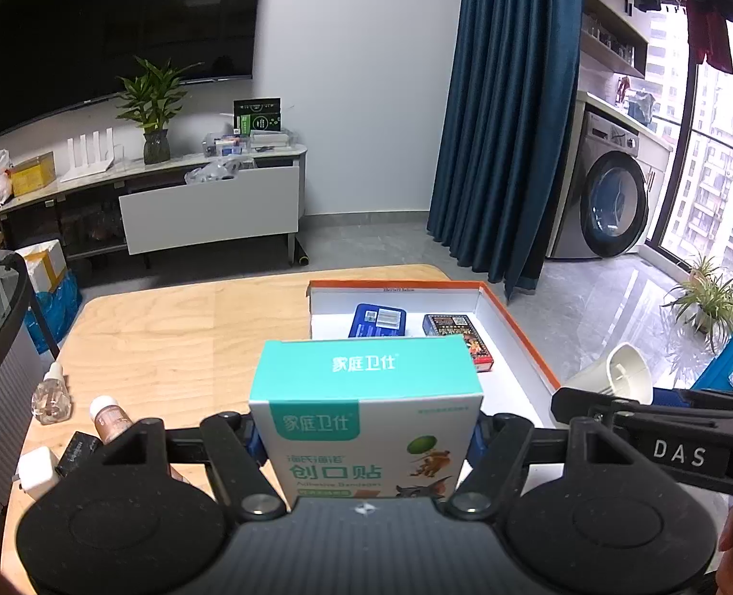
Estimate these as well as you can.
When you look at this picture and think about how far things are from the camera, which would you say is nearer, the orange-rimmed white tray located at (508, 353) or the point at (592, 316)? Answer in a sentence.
In the depth comparison of the orange-rimmed white tray located at (508, 353) and the point at (592, 316), the closer one is the orange-rimmed white tray located at (508, 353).
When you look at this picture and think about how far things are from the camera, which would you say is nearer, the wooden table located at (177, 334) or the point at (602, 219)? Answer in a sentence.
In the depth comparison of the wooden table located at (177, 334) and the point at (602, 219), the closer one is the wooden table located at (177, 334).
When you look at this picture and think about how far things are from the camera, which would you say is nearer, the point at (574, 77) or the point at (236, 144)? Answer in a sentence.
In the depth comparison of the point at (574, 77) and the point at (236, 144), the closer one is the point at (574, 77).
